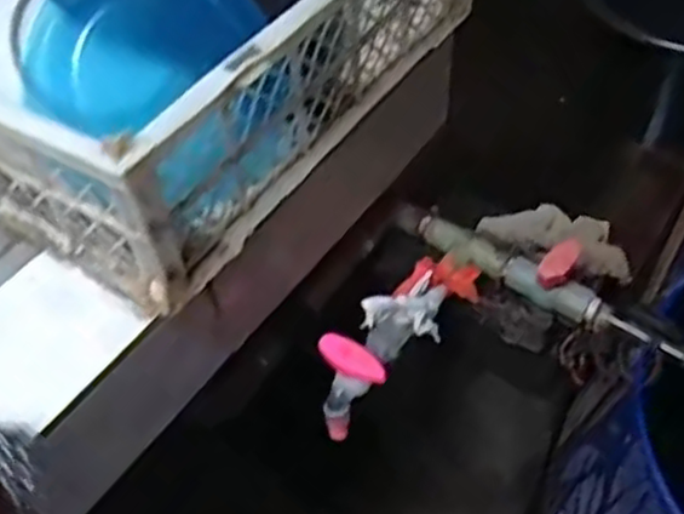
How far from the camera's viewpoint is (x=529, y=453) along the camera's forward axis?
98.6 centimetres

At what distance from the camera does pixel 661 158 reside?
1.02m

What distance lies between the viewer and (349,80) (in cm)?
63.6

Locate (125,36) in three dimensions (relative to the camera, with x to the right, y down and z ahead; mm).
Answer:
(-141, -143, 548)

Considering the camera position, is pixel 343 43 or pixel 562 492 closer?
pixel 343 43

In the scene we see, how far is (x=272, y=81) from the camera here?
55.2 centimetres

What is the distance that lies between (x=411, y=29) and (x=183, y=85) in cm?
23.1

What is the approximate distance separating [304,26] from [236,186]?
115 millimetres

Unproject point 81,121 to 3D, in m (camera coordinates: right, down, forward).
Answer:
(-0.170, -0.087, 0.545)

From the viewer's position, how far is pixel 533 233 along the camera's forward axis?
0.81m

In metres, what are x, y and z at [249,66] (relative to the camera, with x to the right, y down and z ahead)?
(-0.056, -0.116, 0.509)

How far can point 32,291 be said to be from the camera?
557 mm

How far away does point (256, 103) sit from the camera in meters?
0.54

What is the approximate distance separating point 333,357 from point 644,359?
265mm

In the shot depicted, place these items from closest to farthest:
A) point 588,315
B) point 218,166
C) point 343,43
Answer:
point 218,166, point 343,43, point 588,315

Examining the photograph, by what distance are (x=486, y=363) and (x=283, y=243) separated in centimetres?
25.8

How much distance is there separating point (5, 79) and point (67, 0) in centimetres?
6.5

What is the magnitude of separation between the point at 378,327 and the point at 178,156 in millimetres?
277

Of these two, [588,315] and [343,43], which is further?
[588,315]

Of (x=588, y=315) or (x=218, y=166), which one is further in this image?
(x=588, y=315)

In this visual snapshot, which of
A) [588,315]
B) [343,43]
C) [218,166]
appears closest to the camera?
[218,166]

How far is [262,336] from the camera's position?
74.8cm

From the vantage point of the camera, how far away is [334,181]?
0.79 metres
